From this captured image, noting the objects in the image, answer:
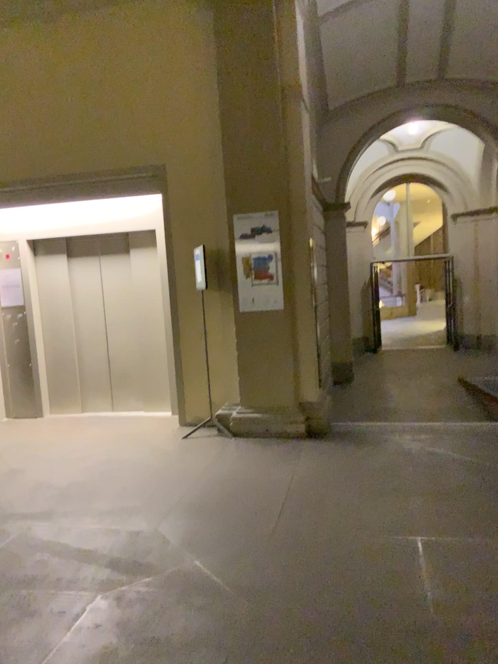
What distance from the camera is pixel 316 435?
490 cm

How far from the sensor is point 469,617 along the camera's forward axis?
2256 mm

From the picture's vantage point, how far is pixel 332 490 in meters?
3.65

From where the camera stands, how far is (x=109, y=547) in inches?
120

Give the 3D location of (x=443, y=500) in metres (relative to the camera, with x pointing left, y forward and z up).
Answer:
(-1.20, 3.37, -1.08)

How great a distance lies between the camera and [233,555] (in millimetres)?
2869

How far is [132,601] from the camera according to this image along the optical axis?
2512 mm

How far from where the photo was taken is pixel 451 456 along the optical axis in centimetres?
411

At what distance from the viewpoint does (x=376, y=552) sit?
280 centimetres

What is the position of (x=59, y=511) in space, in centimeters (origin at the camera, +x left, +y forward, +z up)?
(122, 358, -121)

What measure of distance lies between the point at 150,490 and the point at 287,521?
1111 mm

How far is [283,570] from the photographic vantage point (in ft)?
8.81

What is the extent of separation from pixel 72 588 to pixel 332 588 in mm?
1239

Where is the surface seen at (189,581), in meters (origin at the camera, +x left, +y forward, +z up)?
(0.28, 2.65, -1.24)
